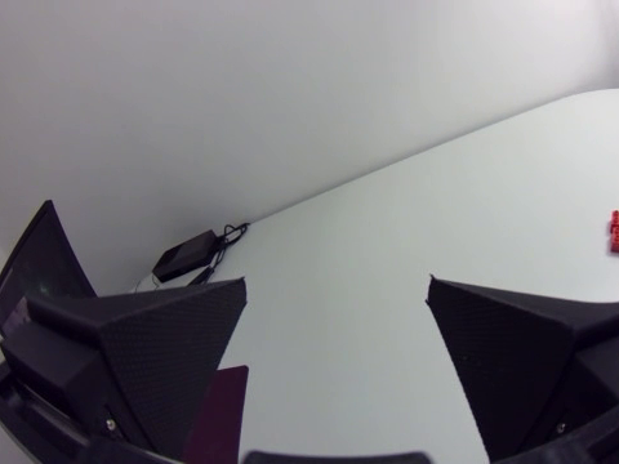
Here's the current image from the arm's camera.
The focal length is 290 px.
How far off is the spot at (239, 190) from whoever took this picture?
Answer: 850 millimetres
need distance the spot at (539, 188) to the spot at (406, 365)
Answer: 395 millimetres
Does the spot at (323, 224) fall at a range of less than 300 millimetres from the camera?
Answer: no
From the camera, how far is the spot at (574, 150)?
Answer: 416 millimetres
